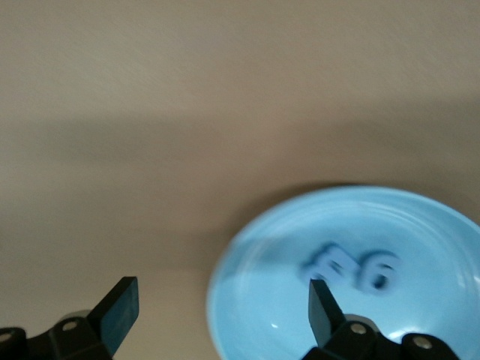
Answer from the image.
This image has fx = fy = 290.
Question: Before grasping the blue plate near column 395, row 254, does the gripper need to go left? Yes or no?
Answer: No

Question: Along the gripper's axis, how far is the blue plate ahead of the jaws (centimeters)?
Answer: 3.2 cm

